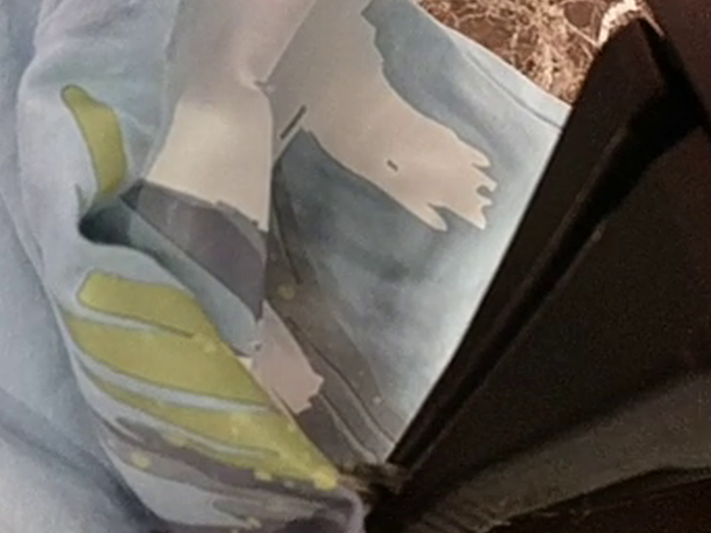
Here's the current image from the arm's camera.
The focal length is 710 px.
Of the spot at <408, 275> and the spot at <408, 511>, the one farther from the camera is the spot at <408, 275>.
Of the spot at <77, 48> and the spot at <23, 332>, the one farther from the camera is the spot at <23, 332>.
Of the spot at <333, 400> and the spot at <499, 363>, the one farther from the camera is the spot at <333, 400>.
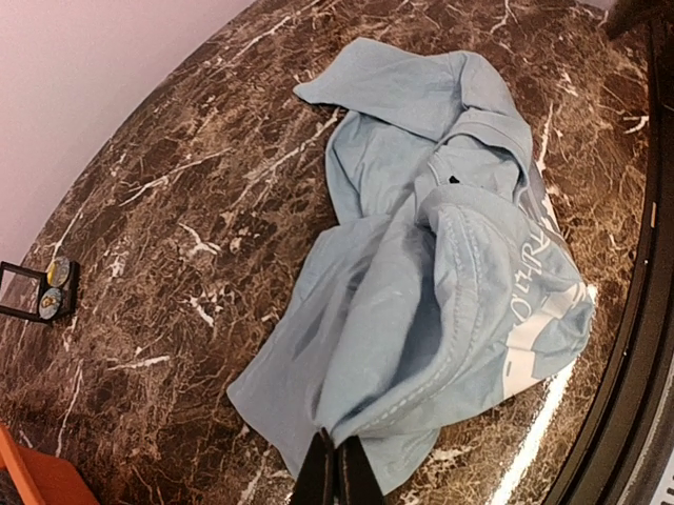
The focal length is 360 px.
Of the spot at <567, 222> and the spot at <166, 220>, the one farther from the camera is the spot at <166, 220>.
Of the spot at <244, 176> and the spot at <193, 483>, the one farther from the camera is the spot at <244, 176>.
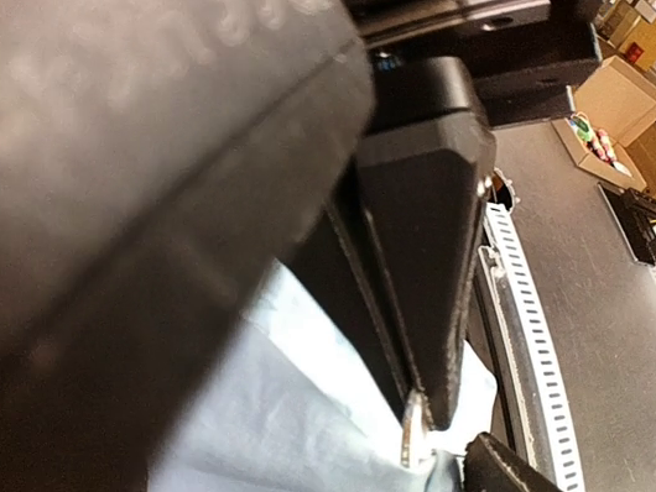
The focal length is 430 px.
Of the spot at <578, 235> and the spot at <463, 482>, the one farther from the camera is the spot at <578, 235>.
Of the spot at <591, 155> and the spot at <375, 148>, the one farther from the camera is the spot at <591, 155>.
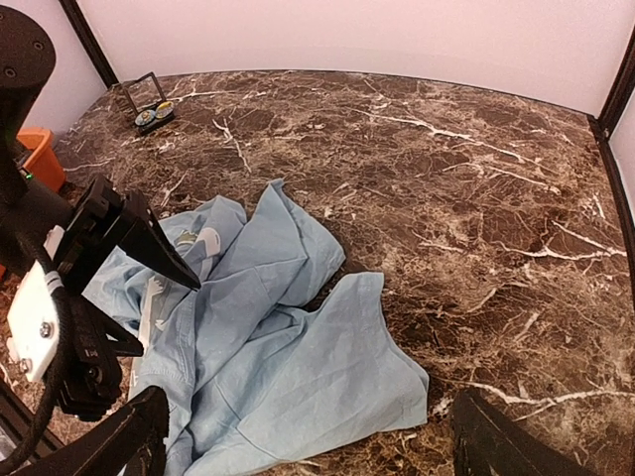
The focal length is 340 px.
Of the spot at <357, 39> and the spot at <453, 196>, the one farther from the camera is the spot at <357, 39>.
Of the spot at <98, 431> and the spot at <175, 356>, the one farther from the camera is the spot at <175, 356>.
